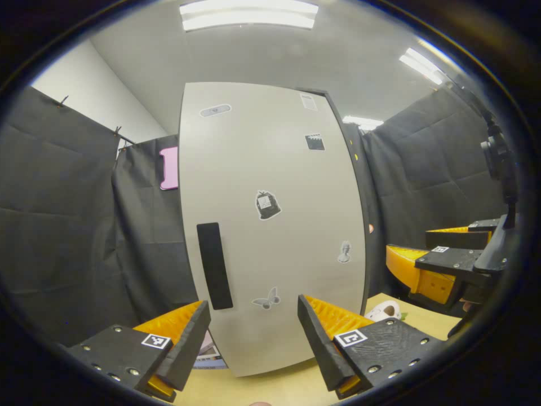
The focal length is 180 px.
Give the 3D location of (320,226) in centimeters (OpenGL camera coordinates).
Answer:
(10.0, -5.1, -34.2)

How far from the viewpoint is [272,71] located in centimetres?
157.3

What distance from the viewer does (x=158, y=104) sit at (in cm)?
187.6

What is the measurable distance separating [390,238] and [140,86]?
3082mm

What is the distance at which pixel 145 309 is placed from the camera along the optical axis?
70.4cm

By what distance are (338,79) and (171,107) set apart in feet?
7.870

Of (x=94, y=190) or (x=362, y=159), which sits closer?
(x=94, y=190)

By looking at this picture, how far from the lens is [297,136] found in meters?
0.365

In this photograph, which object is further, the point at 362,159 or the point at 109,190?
the point at 362,159

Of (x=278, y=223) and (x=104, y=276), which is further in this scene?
(x=104, y=276)

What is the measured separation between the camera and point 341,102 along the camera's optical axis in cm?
215.2

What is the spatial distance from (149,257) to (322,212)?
972 millimetres

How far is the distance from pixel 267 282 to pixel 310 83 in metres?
2.471

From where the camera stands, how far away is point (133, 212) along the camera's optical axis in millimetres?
854

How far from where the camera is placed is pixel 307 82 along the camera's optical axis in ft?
5.823

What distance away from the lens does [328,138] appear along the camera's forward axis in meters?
0.397

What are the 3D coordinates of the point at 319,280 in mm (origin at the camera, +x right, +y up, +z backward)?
(101, -174, -321)
